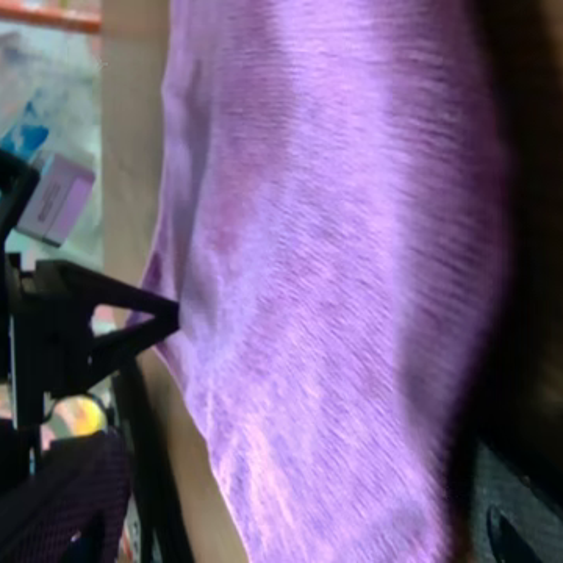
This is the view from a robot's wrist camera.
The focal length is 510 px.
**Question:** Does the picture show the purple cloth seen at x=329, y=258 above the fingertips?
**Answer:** Yes.

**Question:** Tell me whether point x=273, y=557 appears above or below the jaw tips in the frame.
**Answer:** In the frame, point x=273, y=557 is below the jaw tips.

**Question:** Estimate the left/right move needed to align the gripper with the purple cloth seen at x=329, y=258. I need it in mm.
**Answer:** Estimate: 11 mm to the right.

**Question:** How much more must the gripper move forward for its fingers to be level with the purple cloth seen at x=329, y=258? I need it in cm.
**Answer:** About 5.6 cm, forward only.

